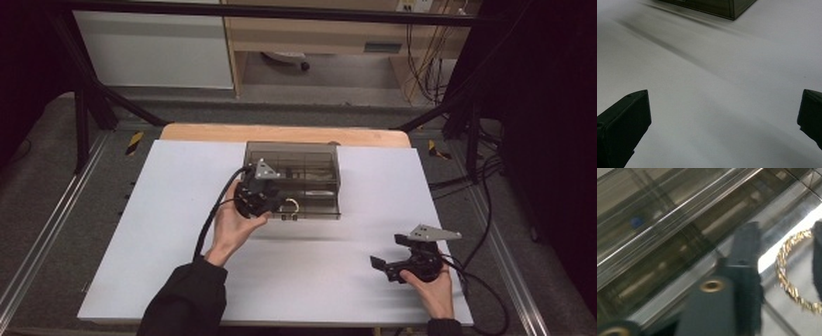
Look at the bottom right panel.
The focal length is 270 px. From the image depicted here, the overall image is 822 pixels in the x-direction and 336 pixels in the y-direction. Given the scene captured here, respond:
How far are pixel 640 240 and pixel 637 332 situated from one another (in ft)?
0.199

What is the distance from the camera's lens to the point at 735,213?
0.236 meters

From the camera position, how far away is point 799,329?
18.9 centimetres

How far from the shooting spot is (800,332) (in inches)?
7.41

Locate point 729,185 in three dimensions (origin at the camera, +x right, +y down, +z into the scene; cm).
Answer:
(1.0, -3.2, 12.7)

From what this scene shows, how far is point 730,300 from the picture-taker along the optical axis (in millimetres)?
68

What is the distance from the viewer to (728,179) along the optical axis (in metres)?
0.128

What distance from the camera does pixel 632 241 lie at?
11.9cm

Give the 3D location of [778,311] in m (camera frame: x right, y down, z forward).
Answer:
(0.052, 0.045, 0.198)

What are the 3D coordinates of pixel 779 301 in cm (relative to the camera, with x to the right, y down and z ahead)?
(5.4, 3.8, 20.1)

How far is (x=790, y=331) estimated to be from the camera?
0.190 metres

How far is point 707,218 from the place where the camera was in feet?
0.783

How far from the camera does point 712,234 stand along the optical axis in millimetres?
231
